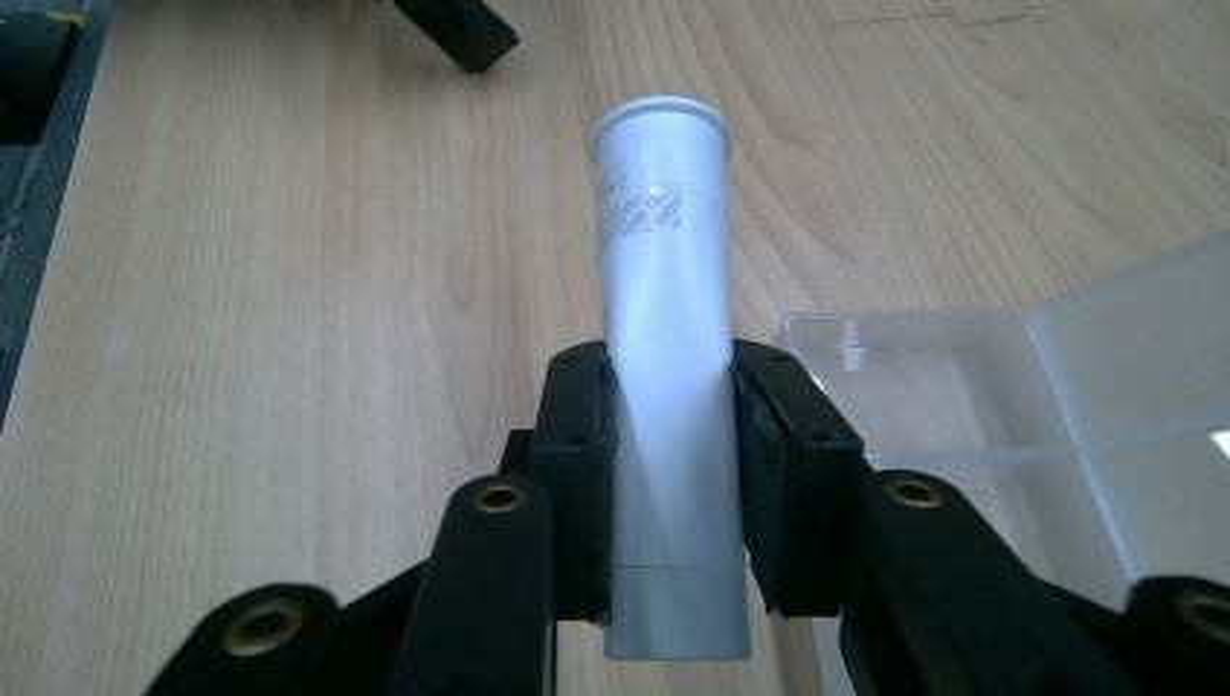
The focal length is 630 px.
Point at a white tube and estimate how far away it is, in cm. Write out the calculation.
Pixel: (665, 334)
Opposite edges: (664, 96), (678, 659)
Apparent size = sqrt((678 - 664)^2 + (659 - 96)^2) = 563 px
Physical size: about 7.9 cm
Depth = focal length * physical size / apparent size = 630 * 7.9 / 563 = 8.8 cm
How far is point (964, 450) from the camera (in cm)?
17.8
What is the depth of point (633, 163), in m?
0.096
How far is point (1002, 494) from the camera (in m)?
0.177
